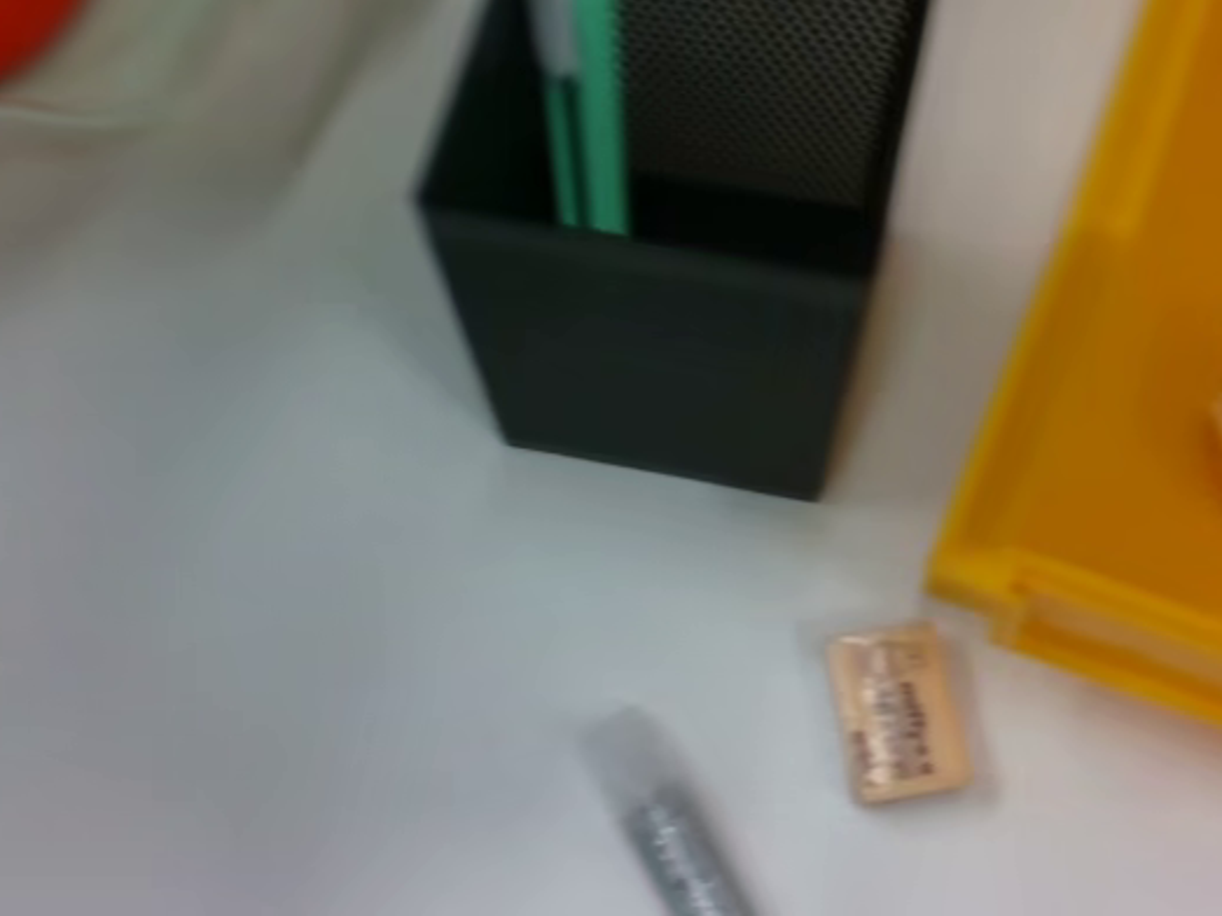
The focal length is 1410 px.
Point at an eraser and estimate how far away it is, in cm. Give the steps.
Pixel: (898, 709)
Endpoints: (882, 632), (917, 796)
Size in pixels = √((917 - 882)² + (796 - 632)²) = 168 px
Real size ≈ 3.1 cm
Depth = focal length × real size / size in pixels = 1410 × 3.1 / 168 = 26.0 cm
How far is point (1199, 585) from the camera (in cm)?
28.9
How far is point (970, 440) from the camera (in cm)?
30.5
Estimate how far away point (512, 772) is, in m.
0.284
